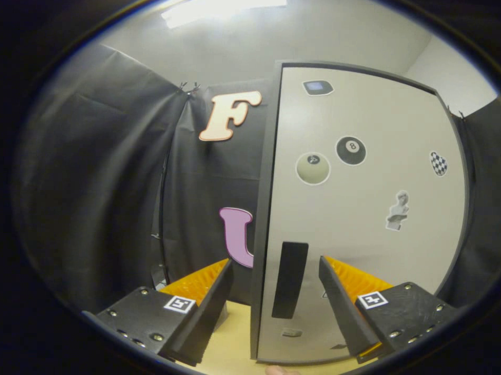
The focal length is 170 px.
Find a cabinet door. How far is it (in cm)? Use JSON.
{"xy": [367, 207], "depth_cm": 20.3}
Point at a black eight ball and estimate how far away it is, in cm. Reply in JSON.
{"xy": [351, 150], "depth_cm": 21.3}
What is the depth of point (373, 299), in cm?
6.3
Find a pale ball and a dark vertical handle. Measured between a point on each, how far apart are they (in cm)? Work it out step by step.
Pale ball: at (313, 168), depth ~ 21.7 cm
Dark vertical handle: at (290, 279), depth ~ 20.3 cm
Gap across the image ~ 17.1 cm
Depth gap = 21.7 - 20.3 = 1.4 cm
Distance = sqrt(gap across the image**2 + depth gap**2) = sqrt(17.1**2 + 1.4**2) = 17.2 cm
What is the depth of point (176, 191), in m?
0.670
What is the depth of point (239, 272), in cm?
59.9
